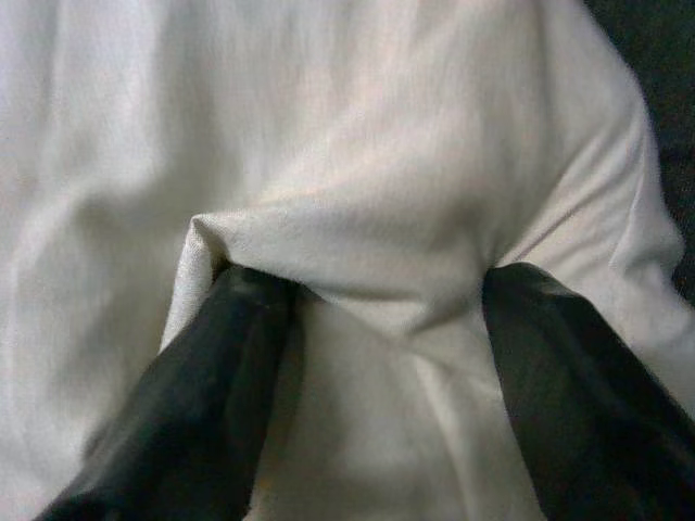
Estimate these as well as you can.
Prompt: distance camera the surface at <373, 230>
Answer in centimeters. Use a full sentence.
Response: Looking through the camera, the surface at <373, 230> is about 8.1 cm away.

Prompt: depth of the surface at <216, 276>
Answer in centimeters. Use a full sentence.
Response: The camera is separated from the surface at <216, 276> by 8.1 cm.

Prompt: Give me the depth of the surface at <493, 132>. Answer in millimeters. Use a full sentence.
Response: The distance between the lens and the surface at <493, 132> is 92 mm.

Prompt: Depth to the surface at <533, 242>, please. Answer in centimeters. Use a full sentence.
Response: The estimated depth of the surface at <533, 242> from the camera is 10.2 cm.

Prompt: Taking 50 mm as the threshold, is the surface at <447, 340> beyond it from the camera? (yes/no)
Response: Yes

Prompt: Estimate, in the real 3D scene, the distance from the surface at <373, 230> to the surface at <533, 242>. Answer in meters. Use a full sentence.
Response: In the real scene, the surface at <373, 230> and the surface at <533, 242> are separated by 0.043 m, point to point.

